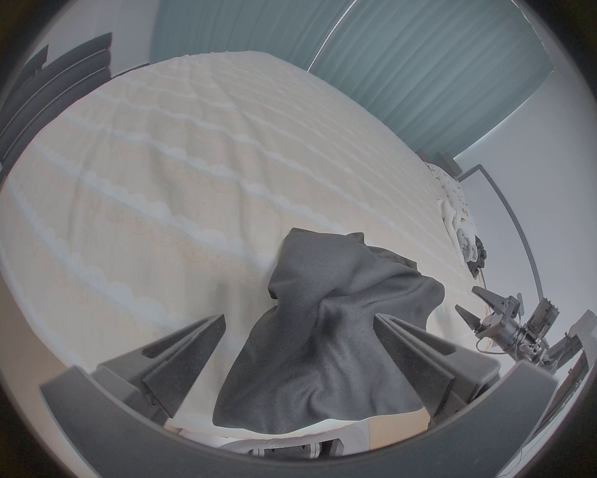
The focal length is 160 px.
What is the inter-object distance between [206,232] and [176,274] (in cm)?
4.4

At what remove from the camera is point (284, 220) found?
0.18m

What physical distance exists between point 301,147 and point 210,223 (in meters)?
0.21

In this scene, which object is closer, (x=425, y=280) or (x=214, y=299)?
(x=214, y=299)

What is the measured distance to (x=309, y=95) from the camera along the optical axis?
0.44 m

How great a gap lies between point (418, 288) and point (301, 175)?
0.25 m

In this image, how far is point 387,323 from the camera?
78 mm

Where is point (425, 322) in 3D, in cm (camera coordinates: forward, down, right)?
(20.3, 13.7, 20.9)

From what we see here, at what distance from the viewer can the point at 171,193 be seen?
0.423ft

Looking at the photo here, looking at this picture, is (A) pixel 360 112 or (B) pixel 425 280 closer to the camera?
(B) pixel 425 280

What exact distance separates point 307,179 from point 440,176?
1447 mm

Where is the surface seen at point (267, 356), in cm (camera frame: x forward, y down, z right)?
(9.9, 8.4, -2.2)

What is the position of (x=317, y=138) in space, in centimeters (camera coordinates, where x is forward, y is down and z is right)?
(30.1, -21.0, 4.1)

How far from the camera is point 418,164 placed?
86.8 centimetres

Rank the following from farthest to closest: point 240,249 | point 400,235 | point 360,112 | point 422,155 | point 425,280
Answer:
point 422,155, point 360,112, point 400,235, point 425,280, point 240,249

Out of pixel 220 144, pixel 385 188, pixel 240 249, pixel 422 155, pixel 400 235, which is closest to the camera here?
pixel 240 249

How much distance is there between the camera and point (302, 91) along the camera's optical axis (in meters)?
0.44

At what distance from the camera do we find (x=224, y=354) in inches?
3.96

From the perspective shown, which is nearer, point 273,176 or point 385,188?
point 273,176

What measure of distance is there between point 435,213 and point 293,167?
66.2cm

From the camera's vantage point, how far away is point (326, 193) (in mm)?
234

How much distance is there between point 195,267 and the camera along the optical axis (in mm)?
118

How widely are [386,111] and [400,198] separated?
1.35 m
